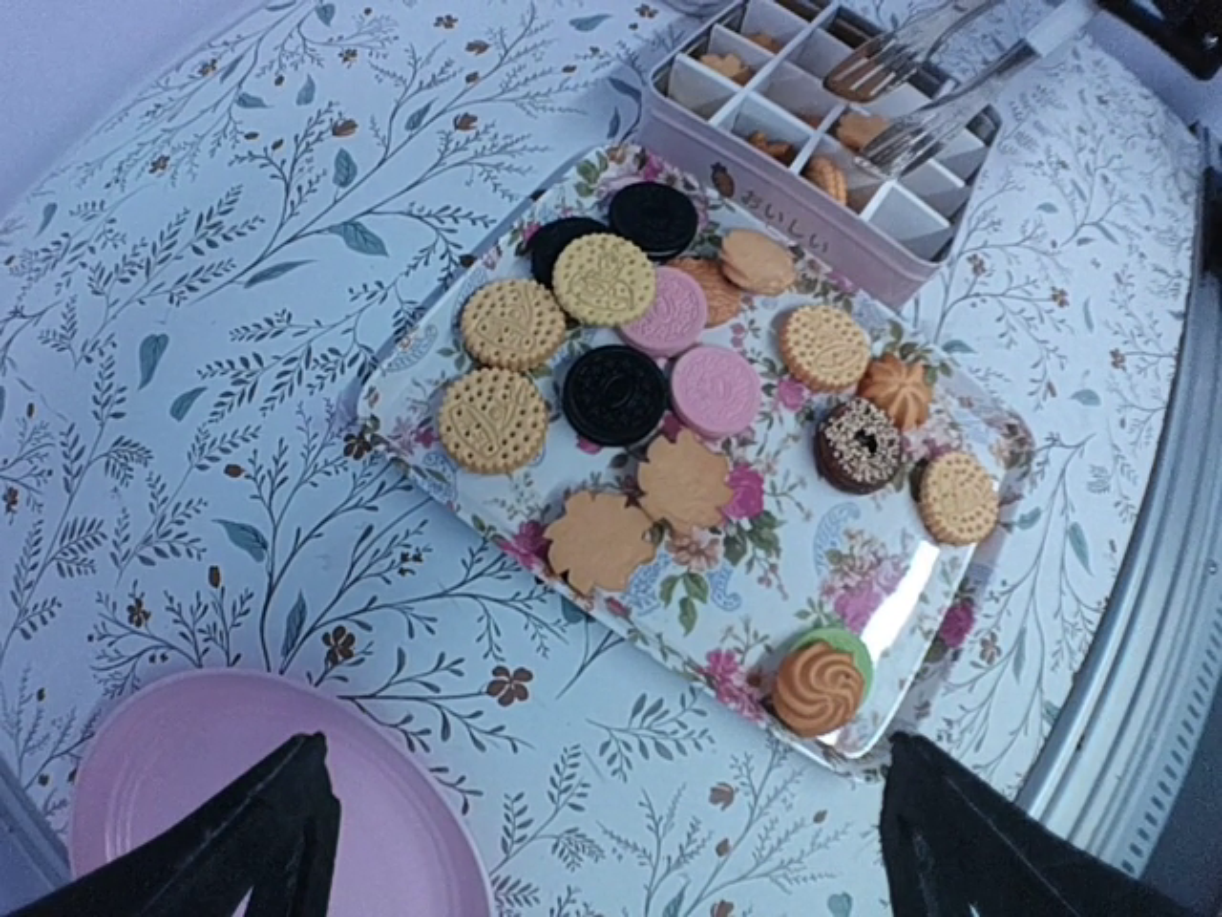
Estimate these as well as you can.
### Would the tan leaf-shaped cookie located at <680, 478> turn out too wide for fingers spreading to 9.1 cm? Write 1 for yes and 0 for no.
0

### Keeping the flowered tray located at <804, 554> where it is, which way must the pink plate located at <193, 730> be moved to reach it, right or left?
Right

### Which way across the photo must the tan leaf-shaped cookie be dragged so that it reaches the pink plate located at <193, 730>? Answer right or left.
Left

